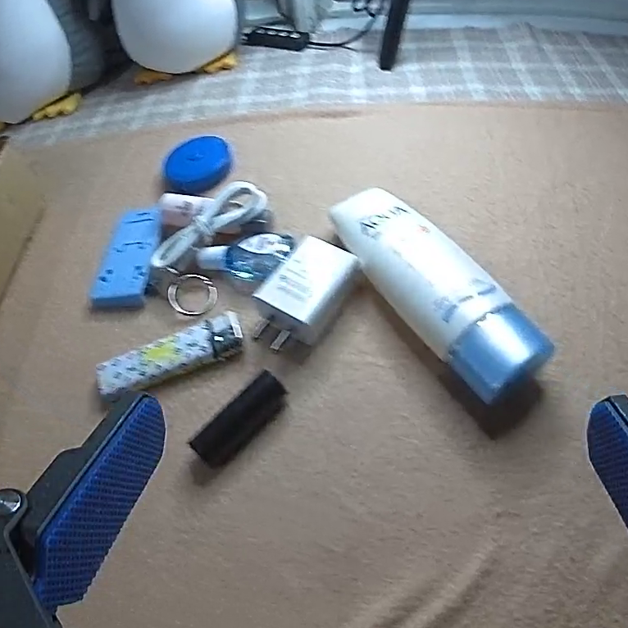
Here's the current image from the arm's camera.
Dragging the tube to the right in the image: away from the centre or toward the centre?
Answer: away from the centre
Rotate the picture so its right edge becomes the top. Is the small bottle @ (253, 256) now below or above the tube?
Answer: below
